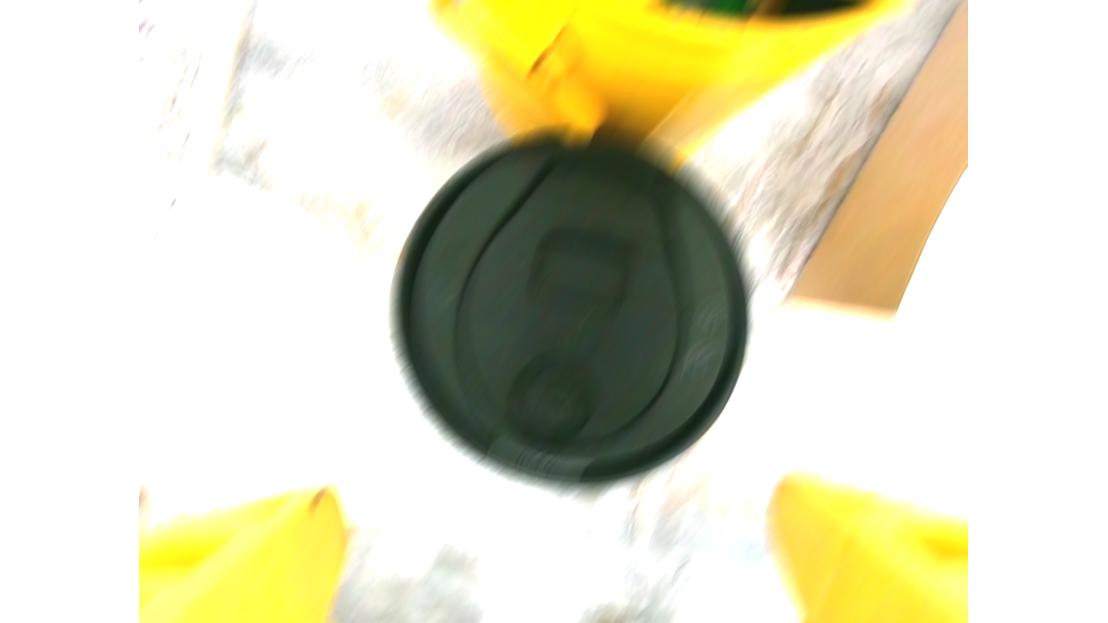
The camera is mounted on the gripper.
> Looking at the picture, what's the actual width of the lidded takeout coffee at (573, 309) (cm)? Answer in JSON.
{"answer_cm": 8.4}
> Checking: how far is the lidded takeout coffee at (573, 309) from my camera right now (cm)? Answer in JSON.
{"answer_cm": 11.2}
